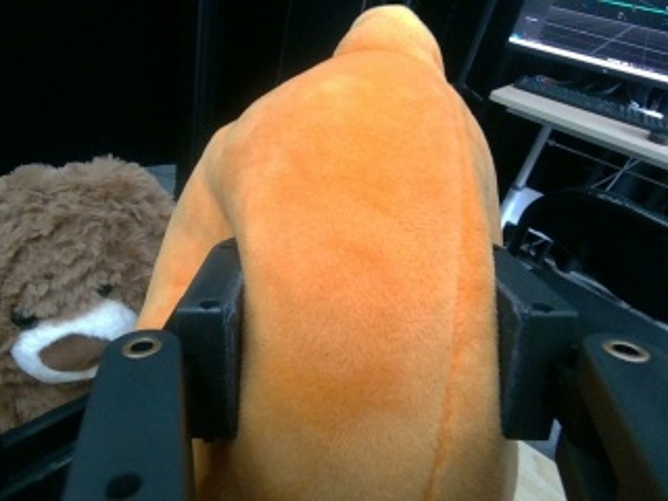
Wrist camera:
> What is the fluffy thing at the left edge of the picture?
It is a brown teddy bear with a white muzzle and a brown nose.
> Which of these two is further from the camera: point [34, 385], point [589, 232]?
Point [589, 232]
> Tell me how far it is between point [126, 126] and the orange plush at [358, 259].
163.0 cm
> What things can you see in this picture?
I can see an orange plush toy between the gripper's jaws, a brown teddy bear, a screen, a keyboard on a desk and a dark chair.
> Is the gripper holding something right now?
Yes, it is.
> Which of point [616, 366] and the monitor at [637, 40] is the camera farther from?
The monitor at [637, 40]
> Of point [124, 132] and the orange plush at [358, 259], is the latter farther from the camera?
No
